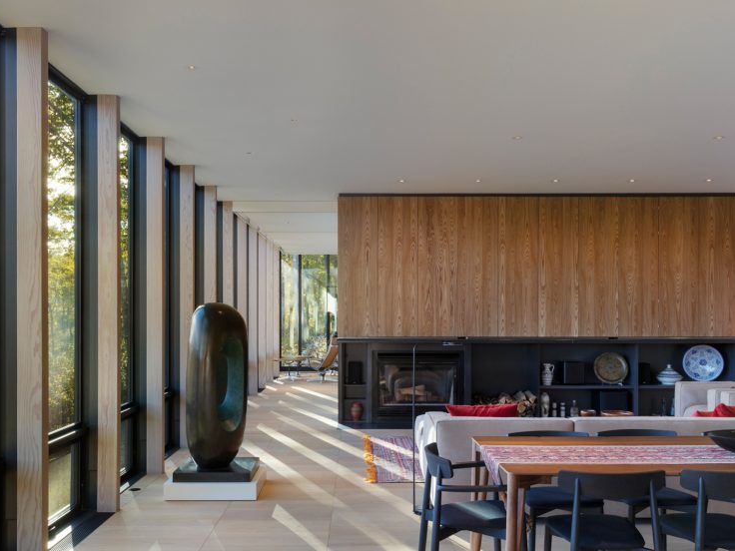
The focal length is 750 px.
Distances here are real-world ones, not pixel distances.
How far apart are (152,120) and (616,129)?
159 inches

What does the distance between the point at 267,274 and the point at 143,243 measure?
373 inches

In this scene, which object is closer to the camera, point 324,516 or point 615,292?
point 324,516

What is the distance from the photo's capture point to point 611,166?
27.2ft

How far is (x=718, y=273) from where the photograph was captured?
33.2ft

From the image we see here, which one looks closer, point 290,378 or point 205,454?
point 205,454

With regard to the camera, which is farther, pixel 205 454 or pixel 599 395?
pixel 599 395

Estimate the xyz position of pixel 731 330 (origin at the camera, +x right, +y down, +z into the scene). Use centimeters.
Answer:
(483, 74, 1007)

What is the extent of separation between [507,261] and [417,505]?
15.7 feet

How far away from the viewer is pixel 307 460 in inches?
308

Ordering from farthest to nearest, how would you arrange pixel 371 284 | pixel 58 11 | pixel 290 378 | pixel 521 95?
pixel 290 378 > pixel 371 284 > pixel 521 95 > pixel 58 11

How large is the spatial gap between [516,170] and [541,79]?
11.1 ft

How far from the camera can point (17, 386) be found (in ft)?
14.6

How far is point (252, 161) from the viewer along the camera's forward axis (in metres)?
8.00

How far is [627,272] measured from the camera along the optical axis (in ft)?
33.1

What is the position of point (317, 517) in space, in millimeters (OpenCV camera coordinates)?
(-383, 1832, 5664)

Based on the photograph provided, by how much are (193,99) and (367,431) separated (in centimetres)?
543

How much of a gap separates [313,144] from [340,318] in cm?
331

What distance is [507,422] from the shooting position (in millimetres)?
5558

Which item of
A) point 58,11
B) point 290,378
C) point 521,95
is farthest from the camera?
point 290,378

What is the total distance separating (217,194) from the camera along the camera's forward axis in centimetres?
1015

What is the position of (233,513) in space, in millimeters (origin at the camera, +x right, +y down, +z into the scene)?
(-1040, 1843, 5777)

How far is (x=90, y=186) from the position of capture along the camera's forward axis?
5.84 meters
